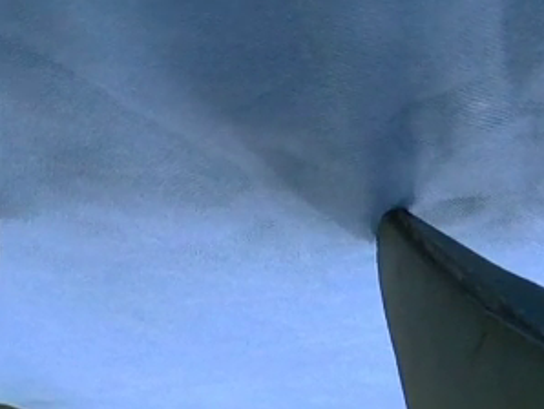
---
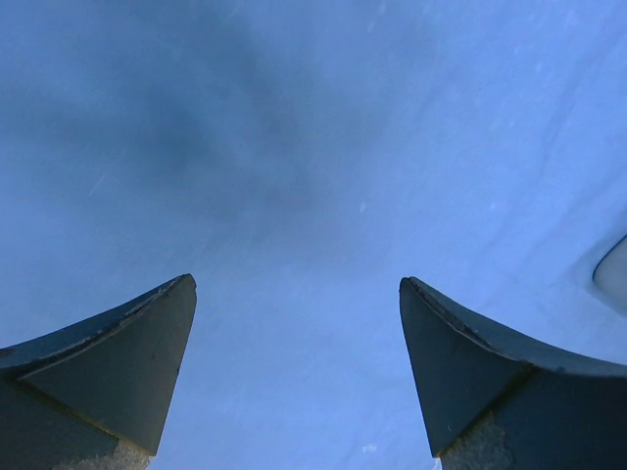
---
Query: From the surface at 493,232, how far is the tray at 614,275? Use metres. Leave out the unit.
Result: 0.14
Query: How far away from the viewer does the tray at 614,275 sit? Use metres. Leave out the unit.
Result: 0.31
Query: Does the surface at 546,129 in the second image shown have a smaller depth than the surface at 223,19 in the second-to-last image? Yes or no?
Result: no
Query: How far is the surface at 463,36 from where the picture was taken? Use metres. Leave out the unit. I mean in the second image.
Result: 0.18
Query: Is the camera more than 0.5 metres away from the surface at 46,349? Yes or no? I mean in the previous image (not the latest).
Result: no
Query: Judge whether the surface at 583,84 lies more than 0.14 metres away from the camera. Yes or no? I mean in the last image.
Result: yes
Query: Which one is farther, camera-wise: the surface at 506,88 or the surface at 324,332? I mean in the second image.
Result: surface at 324,332
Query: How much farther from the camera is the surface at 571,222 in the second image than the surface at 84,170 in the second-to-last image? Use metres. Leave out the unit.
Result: 0.14
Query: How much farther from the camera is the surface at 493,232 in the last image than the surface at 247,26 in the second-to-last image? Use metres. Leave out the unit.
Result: 0.16
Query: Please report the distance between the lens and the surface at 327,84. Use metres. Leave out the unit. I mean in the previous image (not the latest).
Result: 0.11
